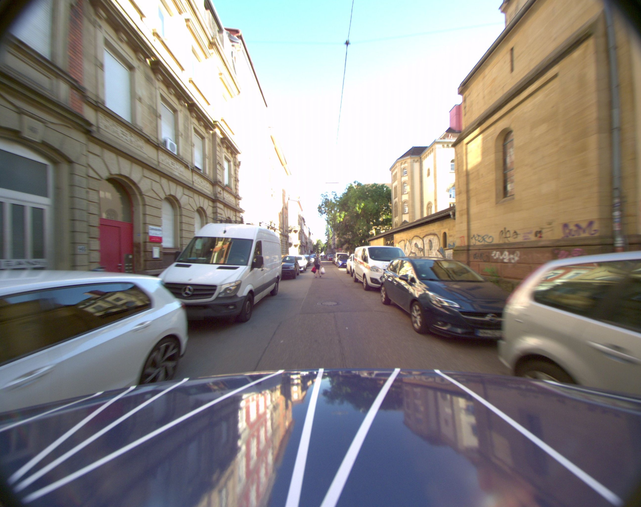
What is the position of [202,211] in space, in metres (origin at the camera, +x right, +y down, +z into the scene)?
(-5.83, -2.17, 11.02)

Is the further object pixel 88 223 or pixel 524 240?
pixel 524 240

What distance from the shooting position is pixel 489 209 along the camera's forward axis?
848cm

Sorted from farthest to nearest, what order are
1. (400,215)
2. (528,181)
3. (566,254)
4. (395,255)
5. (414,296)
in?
(400,215), (395,255), (528,181), (566,254), (414,296)

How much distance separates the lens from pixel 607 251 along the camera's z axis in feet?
16.1

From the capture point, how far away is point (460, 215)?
1001 centimetres

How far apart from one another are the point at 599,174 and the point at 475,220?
4.22 meters

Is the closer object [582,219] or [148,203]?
[582,219]

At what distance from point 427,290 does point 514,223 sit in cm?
551

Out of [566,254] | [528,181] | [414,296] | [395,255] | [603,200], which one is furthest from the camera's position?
[395,255]

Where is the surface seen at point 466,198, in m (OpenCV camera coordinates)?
(6.16, -2.44, 9.56)

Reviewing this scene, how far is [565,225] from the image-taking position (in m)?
5.73

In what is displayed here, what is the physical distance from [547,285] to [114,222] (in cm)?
1044

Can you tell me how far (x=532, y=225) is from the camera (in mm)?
6686

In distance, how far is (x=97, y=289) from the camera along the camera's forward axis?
8.20ft

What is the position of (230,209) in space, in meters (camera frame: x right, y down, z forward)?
(-5.59, -2.85, 13.83)

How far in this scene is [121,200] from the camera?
7.11 metres

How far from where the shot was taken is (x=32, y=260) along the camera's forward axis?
15.9 feet

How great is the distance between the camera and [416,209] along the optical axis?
30.6 m

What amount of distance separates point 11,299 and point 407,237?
18153 millimetres

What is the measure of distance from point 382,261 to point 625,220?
239 inches

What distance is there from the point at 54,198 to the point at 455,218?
45.7 feet

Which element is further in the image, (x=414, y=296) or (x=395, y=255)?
(x=395, y=255)
